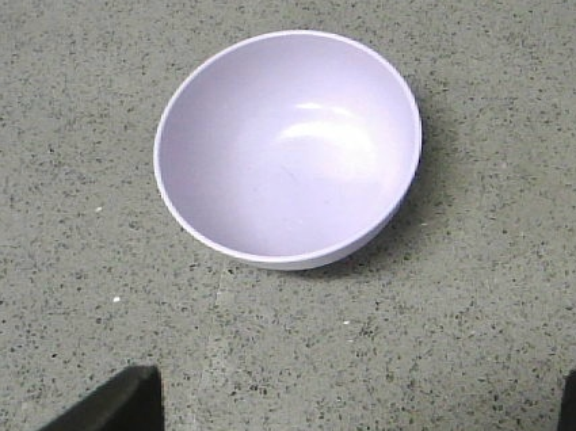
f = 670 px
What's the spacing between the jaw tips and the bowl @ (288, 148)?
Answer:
27.8 centimetres
